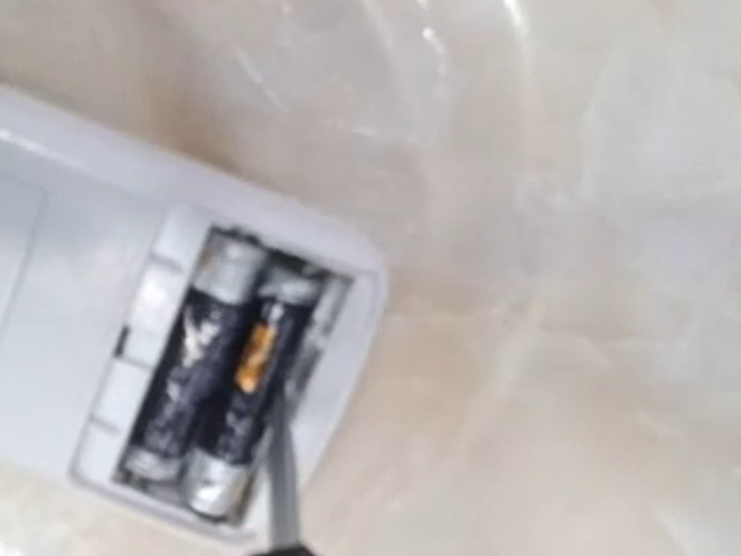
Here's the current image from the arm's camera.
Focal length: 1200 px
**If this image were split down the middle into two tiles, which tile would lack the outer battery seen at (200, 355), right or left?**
right

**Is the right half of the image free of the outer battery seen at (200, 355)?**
yes

